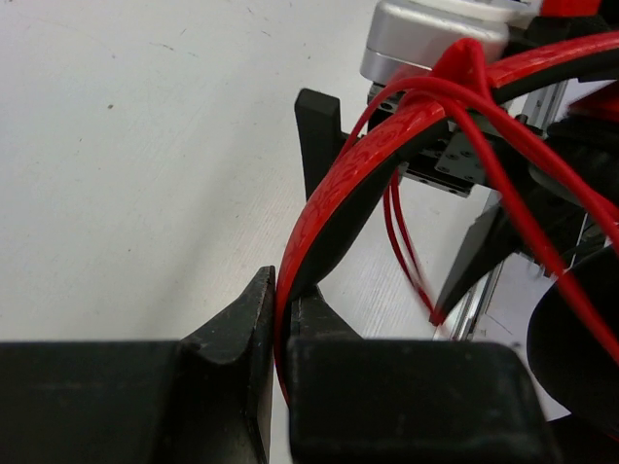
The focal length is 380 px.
> Looking at this photo, what's the depth of the spot at pixel x=468, y=20? Round it.
5 in
> which one closer to camera, the spot at pixel x=224, y=282 or the spot at pixel x=321, y=34?
the spot at pixel x=224, y=282
> Say which is more distant from the camera: the spot at pixel x=57, y=161 or the spot at pixel x=315, y=211.
the spot at pixel x=57, y=161
> Is the spot at pixel x=148, y=71 nearer than 44 in to the camera or not? (yes/no)
yes
> So how far is the spot at pixel x=321, y=34 from the spot at pixel x=315, y=211? Round it.
20 in
> Give an estimate of the distance between the spot at pixel x=57, y=161 and the spot at pixel x=468, y=20. Round it.
19 in
> How far away does the spot at pixel x=165, y=88 sit from the point where this was shot? Round it.
19 in
